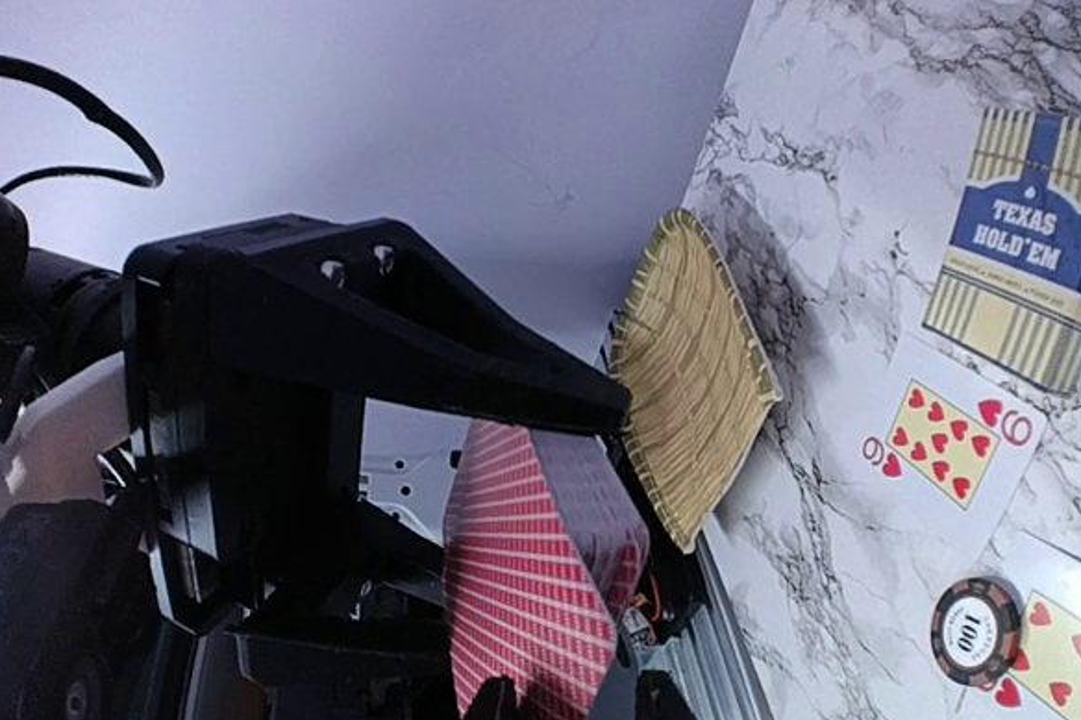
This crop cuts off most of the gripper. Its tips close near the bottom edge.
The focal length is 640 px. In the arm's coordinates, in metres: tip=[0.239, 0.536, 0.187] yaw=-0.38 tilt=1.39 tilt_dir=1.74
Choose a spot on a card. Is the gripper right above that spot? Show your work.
Card: pixel (950, 441)
Spot straight below the gripper: (578, 703)
Offset right in the picture: about -0.042 m (measured in the arm's xy plane; from this camera angle, the point appears right of the landing spot)
Offset up in the picture: about 0.087 m
Picture right, in the arm's axes = (cos(yaw), sin(yaw)) = (cos(-0.38), sin(-0.38)) = (0.929, -0.371)
Picture up, in the arm's axes = (-sin(yaw), cos(yaw)) = (0.371, 0.929)
Move = offset right * picture right + offset up * picture up = -0.042 * (0.929, -0.371) + 0.087 * (0.371, 0.929) = (-0.007, 0.096) m
New position = tip + move = (0.239, 0.536) + (-0.007, 0.096) = (0.232, 0.632) m
Length of the move = sqrt((-0.007)^2 + 0.096^2) = 0.096 m
Lined up (within 0.02 m)? 0.096 >= 0.02, so no
